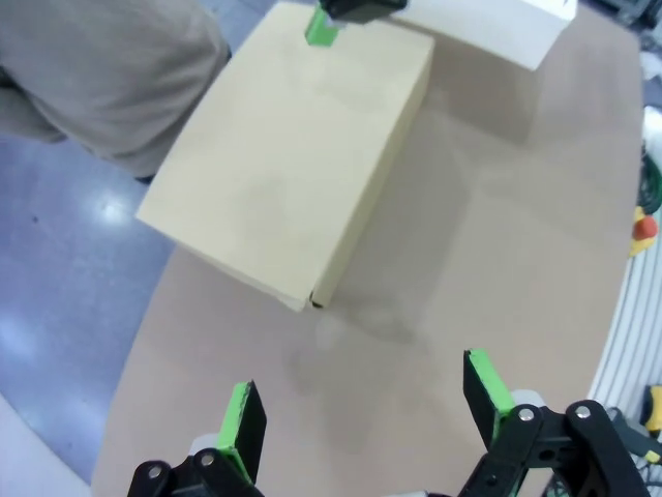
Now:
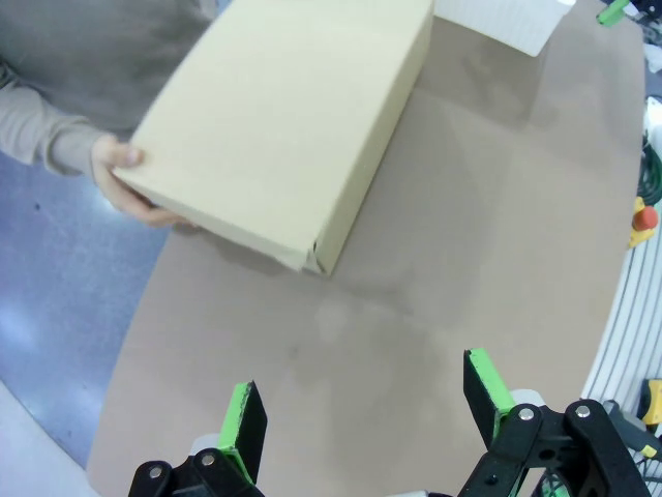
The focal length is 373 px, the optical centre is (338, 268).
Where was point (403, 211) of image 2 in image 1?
[408, 226]
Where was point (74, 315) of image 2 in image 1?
[74, 328]
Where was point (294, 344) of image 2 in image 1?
[301, 359]
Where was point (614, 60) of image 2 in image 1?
[613, 71]
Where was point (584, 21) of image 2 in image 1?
[584, 32]
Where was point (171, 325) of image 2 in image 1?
[177, 341]
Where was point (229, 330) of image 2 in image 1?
[235, 346]
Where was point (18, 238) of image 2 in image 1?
[17, 250]
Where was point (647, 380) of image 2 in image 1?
[649, 386]
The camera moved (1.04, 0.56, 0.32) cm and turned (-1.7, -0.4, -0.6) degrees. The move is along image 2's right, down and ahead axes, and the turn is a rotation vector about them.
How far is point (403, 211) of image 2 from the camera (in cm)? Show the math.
In image 1: (408, 226)
Lens distortion: small
Corrected for the turn = (408, 226) rotated by (1.7, 0.4, 0.6) degrees = (411, 215)
Shift in x = 411 − 403 = 8 px, too small to triangulate
Depth ≈ 46.2 cm
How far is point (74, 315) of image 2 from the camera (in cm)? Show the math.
In image 1: (74, 328)
Lens distortion: too large to triangulate
Depth ≈ 139.5 cm
